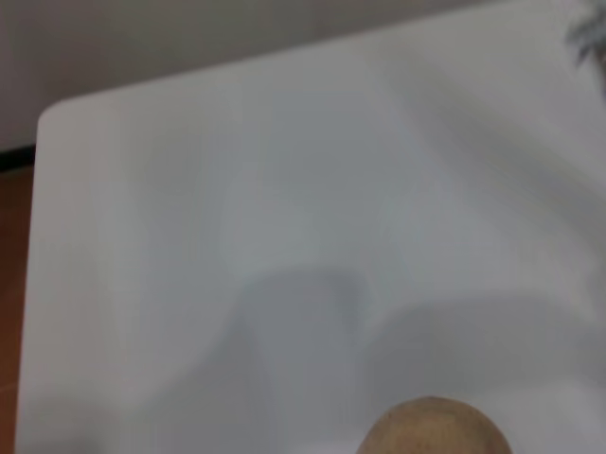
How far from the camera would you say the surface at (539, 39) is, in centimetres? 62.3 cm, roughly.
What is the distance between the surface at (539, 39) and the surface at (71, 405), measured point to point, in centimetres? Just about 56.9 cm.
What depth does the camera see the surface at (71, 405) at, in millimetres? 348 mm.
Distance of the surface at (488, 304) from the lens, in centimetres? I'd estimate 38.1 cm.
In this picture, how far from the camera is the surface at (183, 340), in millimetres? 374 mm or so.
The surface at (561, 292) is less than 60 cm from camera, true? Yes
